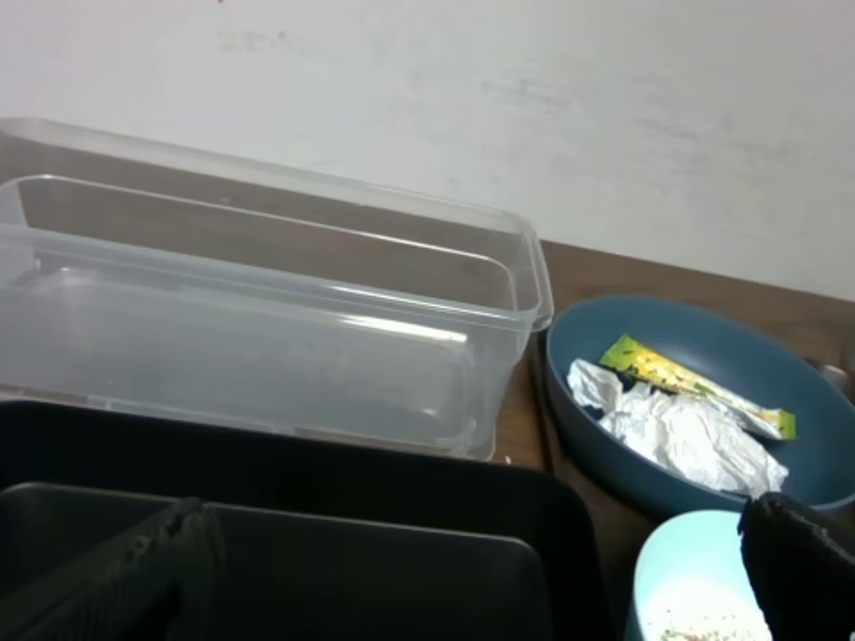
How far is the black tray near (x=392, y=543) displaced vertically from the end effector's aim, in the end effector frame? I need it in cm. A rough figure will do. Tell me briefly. Offset is 14 centimetres down.
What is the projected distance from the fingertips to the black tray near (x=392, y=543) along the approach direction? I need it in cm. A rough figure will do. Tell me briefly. Roughly 13 centimetres ahead of the tips.
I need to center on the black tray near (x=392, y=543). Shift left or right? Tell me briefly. Left!
